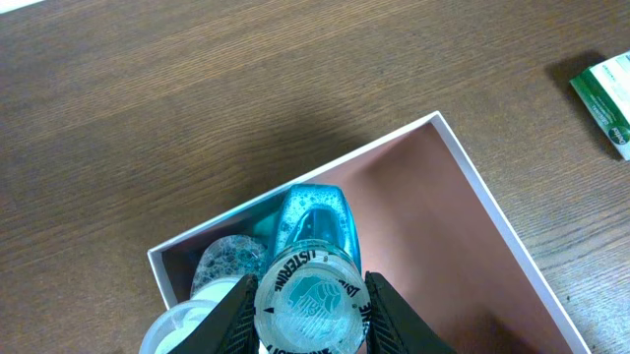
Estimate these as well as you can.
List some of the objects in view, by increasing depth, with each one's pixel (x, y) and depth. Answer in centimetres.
- clear plastic bottle: [313, 296], 7.9 cm
- white box: [426, 220], 27.4 cm

